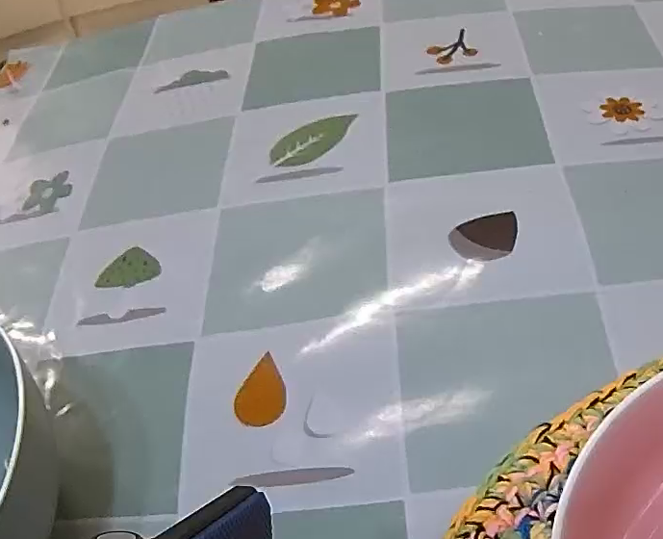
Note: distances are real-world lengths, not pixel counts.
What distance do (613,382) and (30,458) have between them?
0.818ft

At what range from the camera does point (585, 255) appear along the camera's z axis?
357 millimetres

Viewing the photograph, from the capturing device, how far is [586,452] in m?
0.198

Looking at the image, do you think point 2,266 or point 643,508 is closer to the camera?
point 643,508

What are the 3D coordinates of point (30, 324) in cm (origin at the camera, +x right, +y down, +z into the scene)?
(-18.2, 2.9, 40.5)

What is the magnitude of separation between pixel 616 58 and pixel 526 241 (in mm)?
199

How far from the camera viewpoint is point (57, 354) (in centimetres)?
38.5

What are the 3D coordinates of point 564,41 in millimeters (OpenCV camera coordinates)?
(165, -171, 497)

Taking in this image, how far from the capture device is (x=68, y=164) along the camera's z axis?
50.8cm

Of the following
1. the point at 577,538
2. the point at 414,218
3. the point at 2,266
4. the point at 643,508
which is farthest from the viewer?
the point at 2,266

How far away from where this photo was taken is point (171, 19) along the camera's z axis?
25.03 inches

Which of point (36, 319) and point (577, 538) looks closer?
point (577, 538)

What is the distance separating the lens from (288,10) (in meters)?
0.599

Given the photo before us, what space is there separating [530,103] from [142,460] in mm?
320

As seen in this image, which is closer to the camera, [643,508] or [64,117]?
[643,508]

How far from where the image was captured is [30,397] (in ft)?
0.897

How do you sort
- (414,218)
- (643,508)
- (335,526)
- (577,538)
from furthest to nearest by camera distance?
(414,218)
(335,526)
(643,508)
(577,538)

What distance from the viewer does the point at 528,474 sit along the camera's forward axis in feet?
0.915

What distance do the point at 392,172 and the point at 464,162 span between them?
43 mm

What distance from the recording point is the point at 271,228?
0.416 meters

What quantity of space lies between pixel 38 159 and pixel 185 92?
12.5cm

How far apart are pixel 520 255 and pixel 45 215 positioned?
0.318 m

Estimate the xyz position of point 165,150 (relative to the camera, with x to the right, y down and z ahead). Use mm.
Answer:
(-118, -82, 492)
